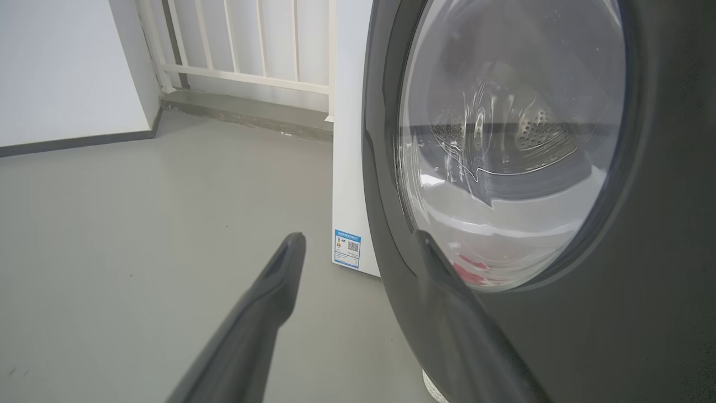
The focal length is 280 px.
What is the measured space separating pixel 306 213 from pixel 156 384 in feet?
1.791

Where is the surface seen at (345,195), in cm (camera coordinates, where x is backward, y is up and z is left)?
(-57.2, -0.4, 2.5)

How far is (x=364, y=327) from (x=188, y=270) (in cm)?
46.9

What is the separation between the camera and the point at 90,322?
0.550m

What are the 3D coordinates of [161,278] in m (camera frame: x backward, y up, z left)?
(-0.657, -0.211, 0.485)

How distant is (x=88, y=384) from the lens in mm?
451

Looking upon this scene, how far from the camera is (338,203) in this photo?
1.940 ft

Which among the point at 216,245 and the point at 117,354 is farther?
the point at 216,245

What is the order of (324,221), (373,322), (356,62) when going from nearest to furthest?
(356,62)
(373,322)
(324,221)

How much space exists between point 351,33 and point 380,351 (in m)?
0.576

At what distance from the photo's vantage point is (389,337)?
0.563 m

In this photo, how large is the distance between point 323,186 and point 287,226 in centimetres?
25.5

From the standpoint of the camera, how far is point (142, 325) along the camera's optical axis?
554 millimetres

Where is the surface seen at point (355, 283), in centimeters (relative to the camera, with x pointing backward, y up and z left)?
(-67.4, -22.4, 0.6)

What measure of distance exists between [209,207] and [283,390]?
63.6cm

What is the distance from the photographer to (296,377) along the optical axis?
49.0 cm

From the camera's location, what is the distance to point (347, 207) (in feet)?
1.932

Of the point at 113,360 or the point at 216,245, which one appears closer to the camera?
the point at 113,360

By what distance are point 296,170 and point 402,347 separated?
78.8 centimetres

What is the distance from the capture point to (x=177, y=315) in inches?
22.79

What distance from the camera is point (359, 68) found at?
42.5 cm

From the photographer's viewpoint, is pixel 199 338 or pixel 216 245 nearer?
pixel 199 338

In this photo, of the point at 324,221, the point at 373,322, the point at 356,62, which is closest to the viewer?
the point at 356,62
